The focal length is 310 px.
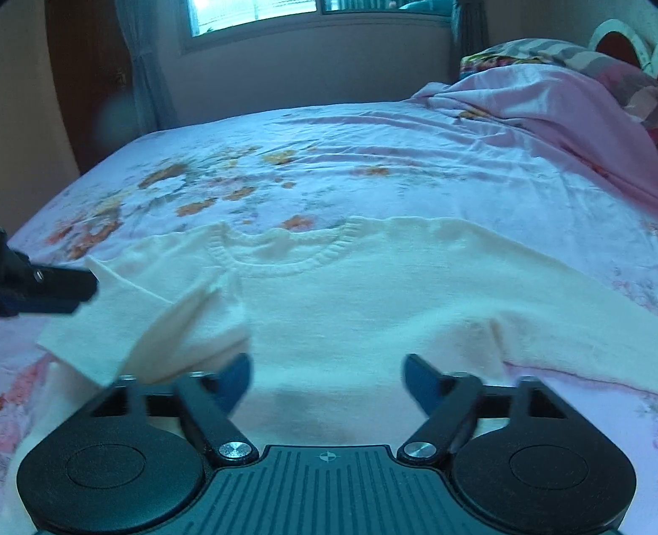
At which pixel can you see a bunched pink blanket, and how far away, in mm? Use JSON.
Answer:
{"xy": [559, 102], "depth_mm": 456}

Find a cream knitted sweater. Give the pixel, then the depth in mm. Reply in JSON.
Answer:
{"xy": [370, 296], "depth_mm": 253}

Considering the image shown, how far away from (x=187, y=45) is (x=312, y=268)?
2013mm

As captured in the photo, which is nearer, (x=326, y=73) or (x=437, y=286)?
(x=437, y=286)

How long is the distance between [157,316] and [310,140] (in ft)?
1.68

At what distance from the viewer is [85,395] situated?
0.580 ft

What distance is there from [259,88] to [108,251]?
1607 millimetres

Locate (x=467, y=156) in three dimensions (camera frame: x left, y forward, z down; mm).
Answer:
(-239, 487, -195)

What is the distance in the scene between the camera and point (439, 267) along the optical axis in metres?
0.27

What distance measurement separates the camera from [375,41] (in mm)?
1422

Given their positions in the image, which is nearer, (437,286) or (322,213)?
(437,286)

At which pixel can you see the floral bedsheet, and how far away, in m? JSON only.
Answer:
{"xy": [328, 160], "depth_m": 0.520}

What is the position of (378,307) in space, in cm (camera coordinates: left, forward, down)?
(-3.8, 24.3, 3.1)

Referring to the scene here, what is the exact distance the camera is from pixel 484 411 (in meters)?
0.08

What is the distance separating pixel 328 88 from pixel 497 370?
1.77m

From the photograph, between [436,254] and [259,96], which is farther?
[259,96]

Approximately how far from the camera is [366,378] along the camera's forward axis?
190 millimetres

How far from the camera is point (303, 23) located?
4.594 feet

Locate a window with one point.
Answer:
[260,8]

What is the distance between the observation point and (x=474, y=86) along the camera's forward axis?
27.51 inches

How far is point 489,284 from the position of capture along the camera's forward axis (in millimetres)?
251
